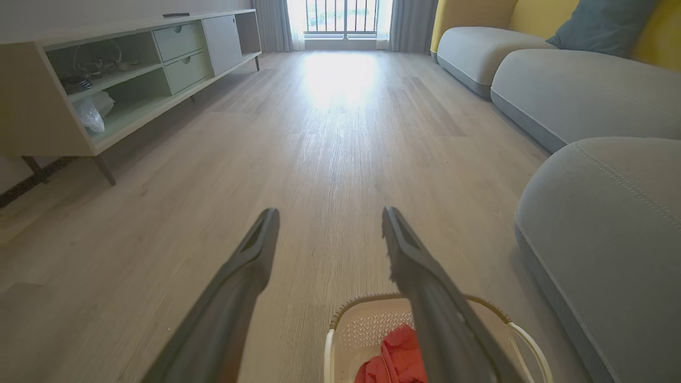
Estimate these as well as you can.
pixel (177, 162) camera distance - 45.2 in
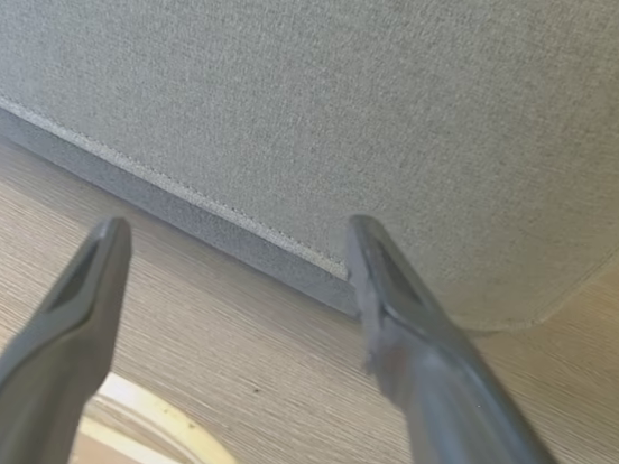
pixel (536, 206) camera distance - 10.0 in
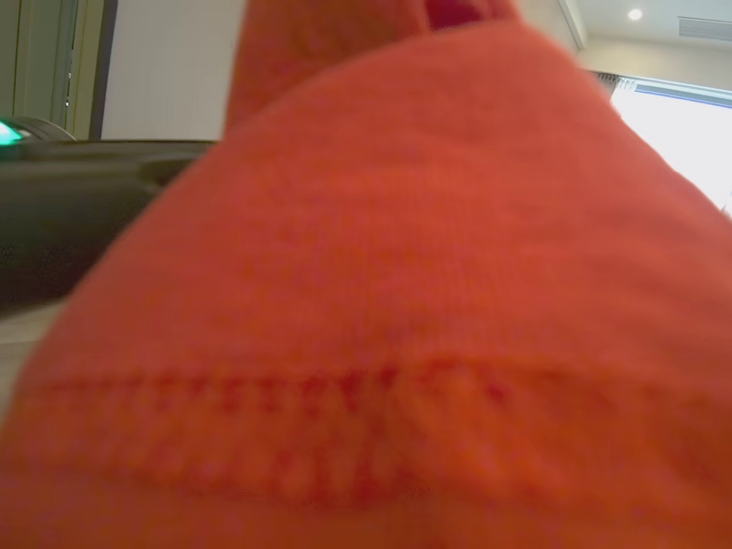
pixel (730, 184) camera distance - 110.5 in
